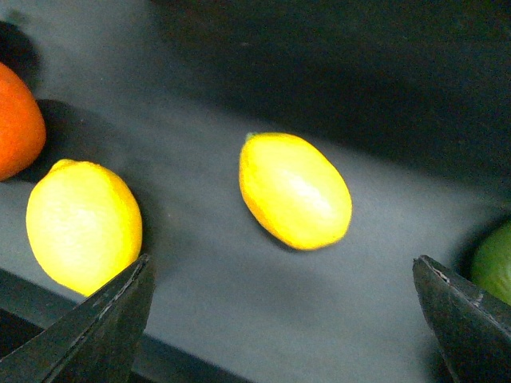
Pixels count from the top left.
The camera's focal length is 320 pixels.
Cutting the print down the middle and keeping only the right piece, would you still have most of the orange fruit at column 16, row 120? no
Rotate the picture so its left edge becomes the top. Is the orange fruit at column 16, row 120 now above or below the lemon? above
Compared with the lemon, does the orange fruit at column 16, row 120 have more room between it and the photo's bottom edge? yes
